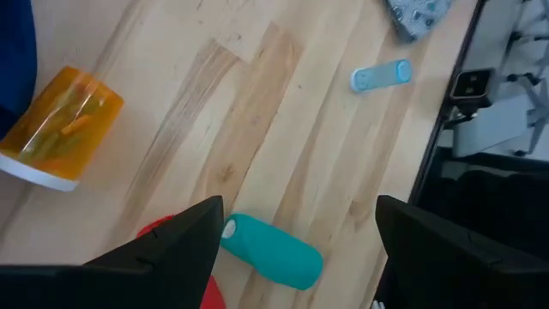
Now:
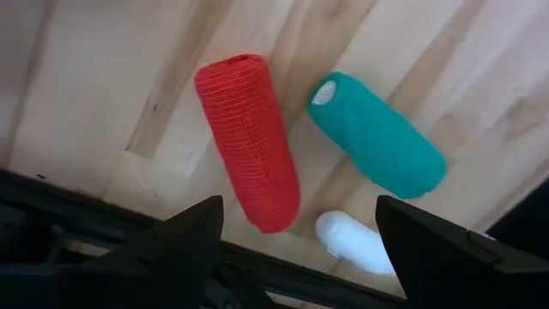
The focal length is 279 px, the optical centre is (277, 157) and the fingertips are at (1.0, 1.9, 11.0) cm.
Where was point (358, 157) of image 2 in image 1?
[260, 267]
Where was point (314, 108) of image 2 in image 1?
[224, 240]
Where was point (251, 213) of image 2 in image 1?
out of view
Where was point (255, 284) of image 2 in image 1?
out of view
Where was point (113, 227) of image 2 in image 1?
out of view
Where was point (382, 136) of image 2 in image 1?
[272, 249]
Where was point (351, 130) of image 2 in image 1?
[251, 250]
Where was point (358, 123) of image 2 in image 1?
[255, 244]
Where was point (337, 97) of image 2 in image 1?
[238, 230]
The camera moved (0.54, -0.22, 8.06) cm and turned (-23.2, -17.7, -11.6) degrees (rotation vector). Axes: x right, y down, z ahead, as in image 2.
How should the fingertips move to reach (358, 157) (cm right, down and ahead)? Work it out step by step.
In image 1: (260, 267)
Lens distortion: small
Corrected for the turn = (260, 267) rotated by (23.2, 17.7, 11.6) degrees = (337, 153)
Shift in x = 337 - 358 = -21 px
Pixels from centre = 337 - 277 = 60 px
Depth = (focal length * move right - pixels from centre * move ahead) / shift = (279 * 0.54 - 60 * 8.06) / (-21) = (150.66 - 483.6) / (-21) = -332.94 / (-21) = 15.9 cm
Right of the camera = (x - centre x) * depth / focal length = (358 - 277) * 15.9 / 279 = 4.6 cm
Down from the camera = (y - centre y) * depth / focal length = (157 - 157) * 15.9 / 279 = 0.0 cm
Offset = (right, down, depth) - fingertips = (4.6, 0.0, 15.9) - (1.0, 1.9, 11.0) = (3.6, -1.9, 4.9) cm
Between the fingers? no
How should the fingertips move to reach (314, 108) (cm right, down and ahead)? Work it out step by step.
In image 1: (224, 240)
Lens distortion: small, but the point shifts too little to triangulate reliably
Depth: about 15.8 cm
Right of the camera = (x - centre x) * depth / focal length = (314 - 277) * 15.8 / 279 = 2.1 cm
Down from the camera = (y - centre y) * depth / focal length = (108 - 157) * 15.8 / 279 = -2.8 cm
Offset = (right, down, depth) - fingertips = (2.1, -2.8, 15.8) - (1.0, 1.9, 11.0) = (1.1, -4.7, 4.8) cm
Between the fingers? no
